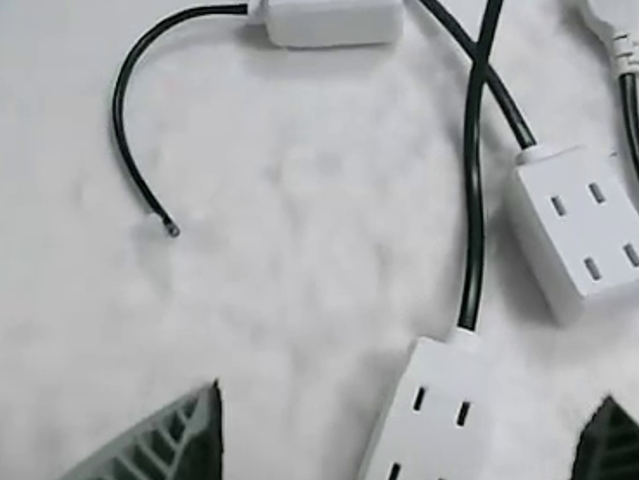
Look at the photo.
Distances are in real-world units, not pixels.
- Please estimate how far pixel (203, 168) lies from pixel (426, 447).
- approx. 10.4 centimetres
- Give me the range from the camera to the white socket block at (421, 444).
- approx. 19.4 centimetres
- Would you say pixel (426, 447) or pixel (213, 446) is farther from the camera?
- pixel (426, 447)
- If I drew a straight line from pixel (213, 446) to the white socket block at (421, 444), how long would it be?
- approx. 8.6 centimetres
